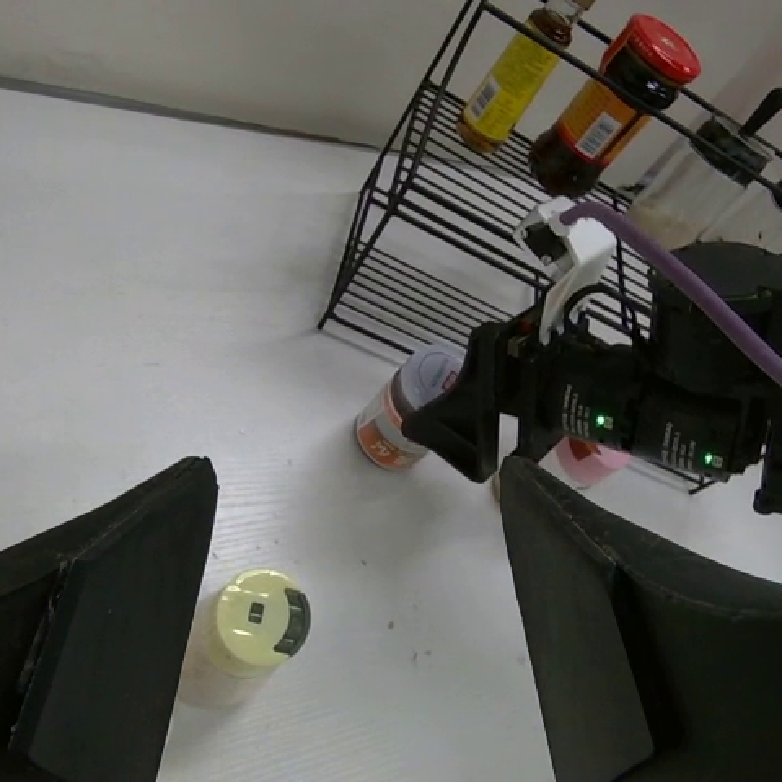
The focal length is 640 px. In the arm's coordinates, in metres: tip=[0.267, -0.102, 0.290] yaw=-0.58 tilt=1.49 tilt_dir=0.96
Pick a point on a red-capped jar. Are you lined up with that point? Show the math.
Red-capped jar: pixel (649, 61)
Where the gripper would land if it went straight down: (164, 680)
Offset right in the picture ~ 0.223 m
Offset up in the picture ~ 0.383 m
Picture right, in the arm's axes = (cos(yaw), sin(yaw)) = (cos(-0.58), sin(-0.58)) = (0.836, -0.548)
Picture up, in the arm's axes = (-sin(yaw), cos(yaw)) = (0.548, 0.836)
Move = offset right * picture right + offset up * picture up = 0.223 * (0.836, -0.548) + 0.383 * (0.548, 0.836) = (0.396, 0.198) m
Target = tip + move = (0.267, -0.102) + (0.396, 0.198) = (0.663, 0.096) m
Distance to move = sqrt(0.396**2 + 0.198**2) = 0.443 m
Lined up (within 0.02 m)? 0.443 >= 0.02, so no
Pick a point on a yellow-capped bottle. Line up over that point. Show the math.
Yellow-capped bottle: pixel (512, 85)
Where the gripper would land if it went straight down: (164, 680)
Offset right in the picture ~ 0.153 m
Offset up in the picture ~ 0.400 m
Picture right, in the arm's axes = (cos(yaw), sin(yaw)) = (cos(-0.58), sin(-0.58)) = (0.836, -0.548)
Picture up, in the arm's axes = (-sin(yaw), cos(yaw)) = (0.548, 0.836)
Move = offset right * picture right + offset up * picture up = 0.153 * (0.836, -0.548) + 0.400 * (0.548, 0.836) = (0.347, 0.251) m
Target = tip + move = (0.267, -0.102) + (0.347, 0.251) = (0.614, 0.149) m
Distance to move = sqrt(0.347**2 + 0.251**2) = 0.428 m
Lined up before the move (within 0.02 m)? 0.428 >= 0.02, so no
